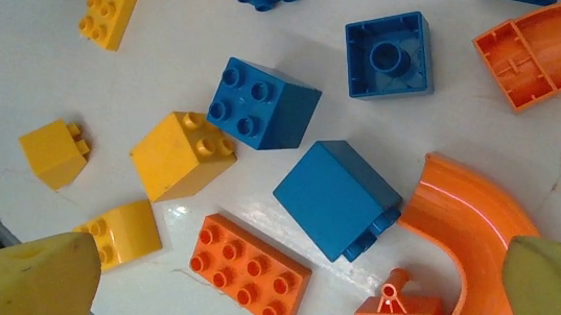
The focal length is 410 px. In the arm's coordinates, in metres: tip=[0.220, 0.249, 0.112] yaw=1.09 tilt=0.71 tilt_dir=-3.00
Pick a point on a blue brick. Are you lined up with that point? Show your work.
Blue brick: at (336, 198)
Where the gripper would land if lowered vertically: (384, 211)
Gap right in the image: about -0.018 m
Gap up in the image: about 0.004 m
Image right, in the arm's axes = (cos(yaw), sin(yaw)) = (cos(1.09), sin(1.09)) = (0.462, 0.887)
Image up, in the arm's axes = (-sin(yaw), cos(yaw)) = (-0.887, 0.462)
Move = gap right * image right + gap up * image up = -0.018 * (0.462, 0.887) + 0.004 * (-0.887, 0.462) = (-0.012, -0.014) m
Goal = tip + move = (0.220, 0.249) + (-0.012, -0.014) = (0.208, 0.235) m
Length of the move = sqrt((-0.012)^2 + (-0.014)^2) = 0.018 m
Lined up (within 0.02 m)? 0.018 < 0.02, so yes
